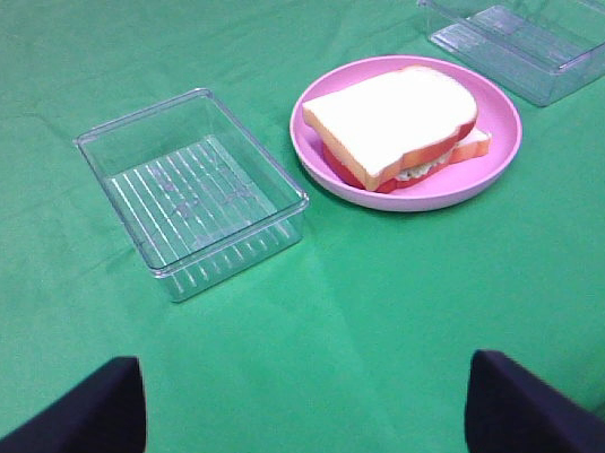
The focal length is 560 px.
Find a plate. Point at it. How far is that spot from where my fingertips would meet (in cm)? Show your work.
Where the fingertips would meet: pixel (302, 392), depth ≈ 12.1 cm
Plate: pixel (459, 181), depth ≈ 49.9 cm
Forward = object depth − fingertip depth = 49.9 − 12.1 = 37.8 cm
Right of the fingertips ≈ 14.0 cm
Down from the fingertips ≈ -9.0 cm
Total distance = √(forward² + right² + down²) = √(37.8² + 14.0² + (-9.0)²) = 41.3 cm
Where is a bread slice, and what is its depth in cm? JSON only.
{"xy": [397, 121], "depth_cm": 48.9}
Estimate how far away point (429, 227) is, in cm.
47.3
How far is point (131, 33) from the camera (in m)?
0.710
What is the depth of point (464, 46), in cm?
62.2
